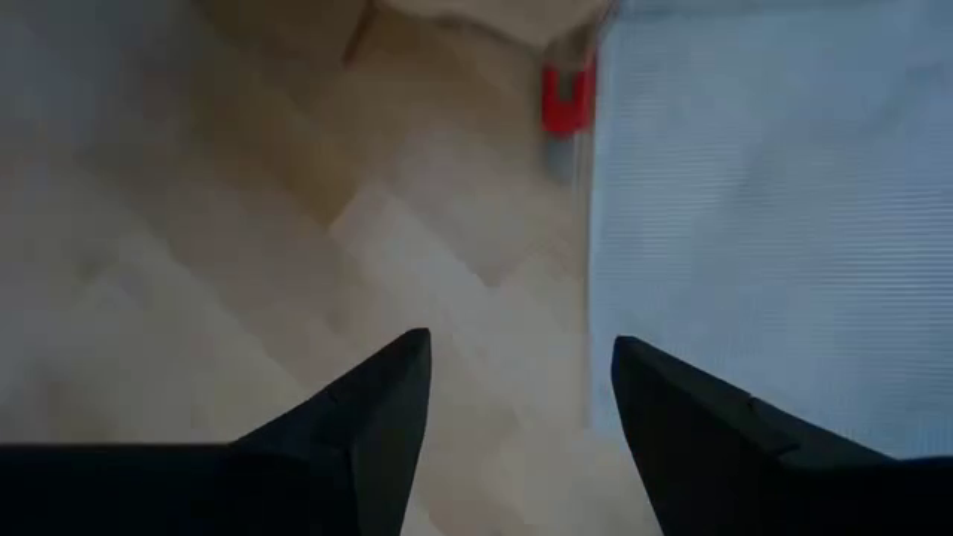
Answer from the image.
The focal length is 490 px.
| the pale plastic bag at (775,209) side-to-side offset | 14.4 cm right. |
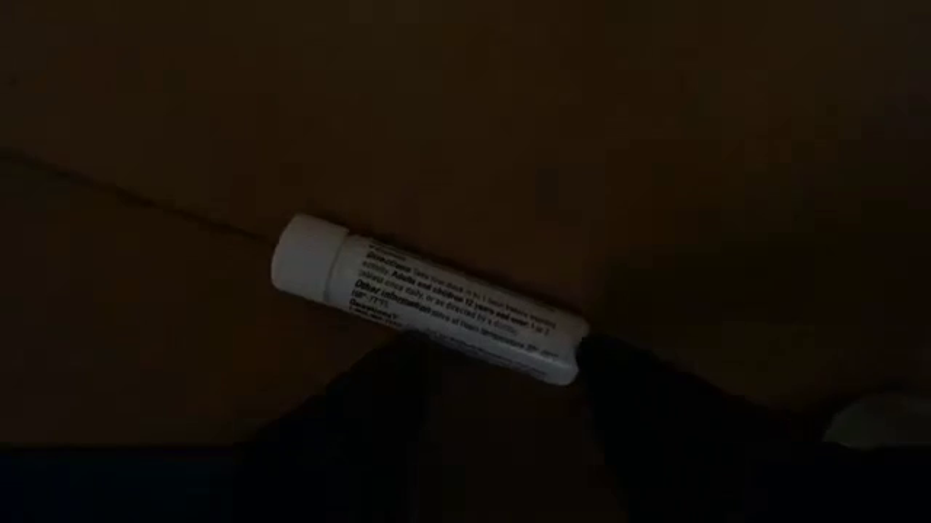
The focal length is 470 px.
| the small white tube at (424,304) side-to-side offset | 2.0 cm left. |
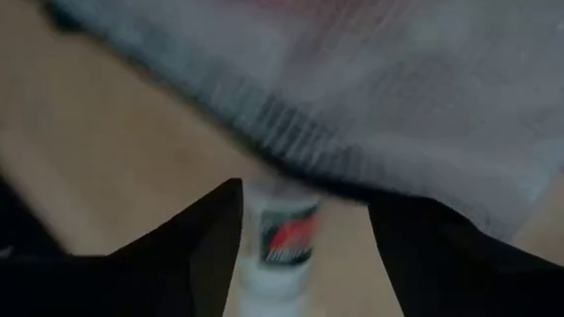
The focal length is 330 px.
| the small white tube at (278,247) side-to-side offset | 1.2 cm left. |
